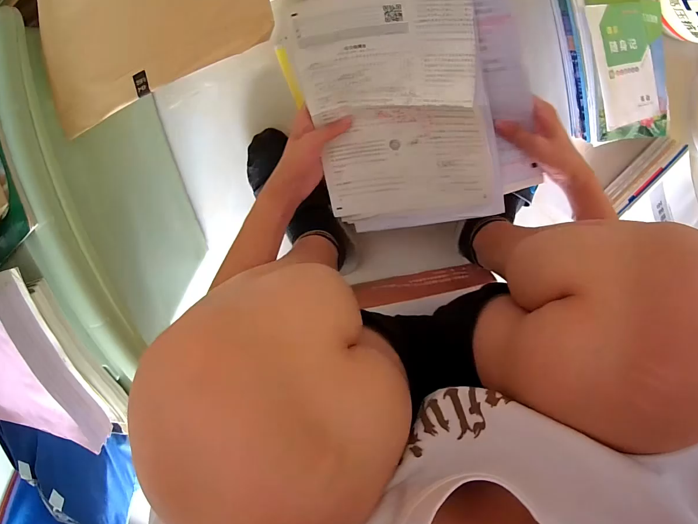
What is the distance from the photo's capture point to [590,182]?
35.3cm

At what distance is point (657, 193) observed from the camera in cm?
49.9

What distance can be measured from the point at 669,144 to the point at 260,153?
2.559ft

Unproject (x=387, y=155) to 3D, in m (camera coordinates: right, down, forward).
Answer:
(0.047, -0.136, 0.444)

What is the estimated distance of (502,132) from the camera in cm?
39.3

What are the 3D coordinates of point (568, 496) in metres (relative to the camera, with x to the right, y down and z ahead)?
(0.121, 0.140, 0.146)

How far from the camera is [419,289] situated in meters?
0.60

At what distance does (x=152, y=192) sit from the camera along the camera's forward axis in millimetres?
452

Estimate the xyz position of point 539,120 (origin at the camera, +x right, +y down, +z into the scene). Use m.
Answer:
(0.227, -0.171, 0.364)

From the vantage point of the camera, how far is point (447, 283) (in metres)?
0.60

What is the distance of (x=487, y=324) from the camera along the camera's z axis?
0.32 m

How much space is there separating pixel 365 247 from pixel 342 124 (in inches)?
10.22

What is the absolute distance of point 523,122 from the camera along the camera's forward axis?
373 mm

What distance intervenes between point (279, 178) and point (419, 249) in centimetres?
30.0

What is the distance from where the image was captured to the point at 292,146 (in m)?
0.42
